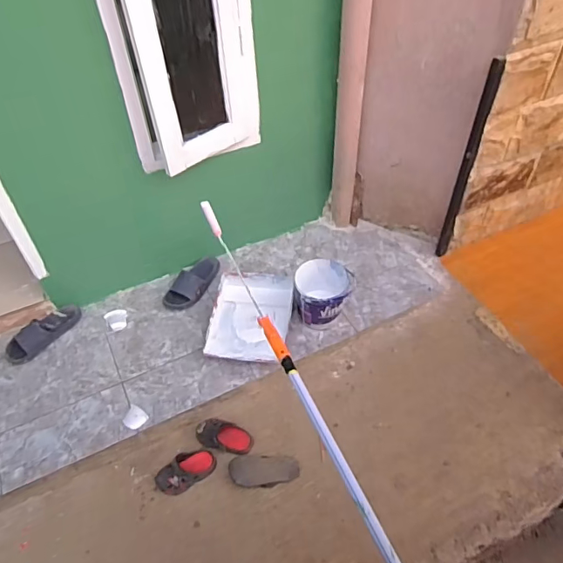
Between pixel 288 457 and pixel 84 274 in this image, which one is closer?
pixel 288 457

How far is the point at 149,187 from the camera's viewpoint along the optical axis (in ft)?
5.453

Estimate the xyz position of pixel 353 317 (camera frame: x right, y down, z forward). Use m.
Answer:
(0.252, 0.127, 1.718)

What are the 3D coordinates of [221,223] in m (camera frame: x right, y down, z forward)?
(-0.230, -0.223, 1.884)

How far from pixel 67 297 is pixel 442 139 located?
1.389 m

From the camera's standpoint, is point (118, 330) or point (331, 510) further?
point (118, 330)

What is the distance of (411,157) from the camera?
172.9cm

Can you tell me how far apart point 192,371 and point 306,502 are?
20.91 inches

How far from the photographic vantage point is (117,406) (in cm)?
149.4

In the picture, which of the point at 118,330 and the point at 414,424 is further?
the point at 118,330

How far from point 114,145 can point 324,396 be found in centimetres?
104.3

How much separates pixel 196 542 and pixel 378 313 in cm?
92.8

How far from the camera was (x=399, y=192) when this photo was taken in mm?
1854

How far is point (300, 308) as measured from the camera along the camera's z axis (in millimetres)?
1699

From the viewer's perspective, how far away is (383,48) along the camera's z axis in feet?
5.051

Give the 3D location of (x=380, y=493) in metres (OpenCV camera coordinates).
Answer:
(0.280, 0.600, 1.385)

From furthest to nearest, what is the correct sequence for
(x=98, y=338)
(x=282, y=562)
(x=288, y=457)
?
1. (x=98, y=338)
2. (x=288, y=457)
3. (x=282, y=562)

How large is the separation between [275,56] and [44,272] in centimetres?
101.0

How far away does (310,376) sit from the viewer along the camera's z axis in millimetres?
1586

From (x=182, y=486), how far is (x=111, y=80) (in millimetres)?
1197

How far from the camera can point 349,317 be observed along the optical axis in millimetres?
1720

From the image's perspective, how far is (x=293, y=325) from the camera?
5.580 feet

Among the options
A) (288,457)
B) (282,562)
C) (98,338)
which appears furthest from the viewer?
(98,338)
